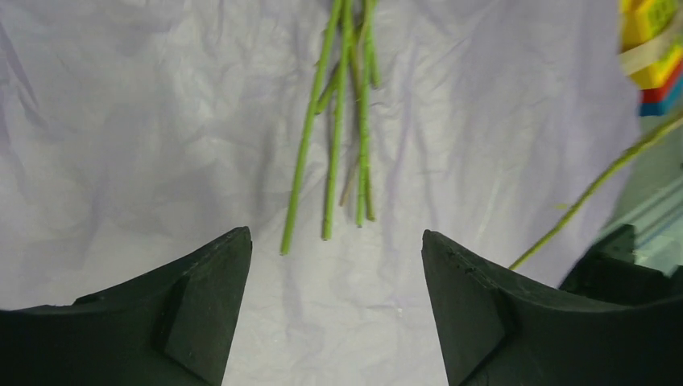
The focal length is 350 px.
the stem at (333,22) from gripper fingertips: 15.1 cm.
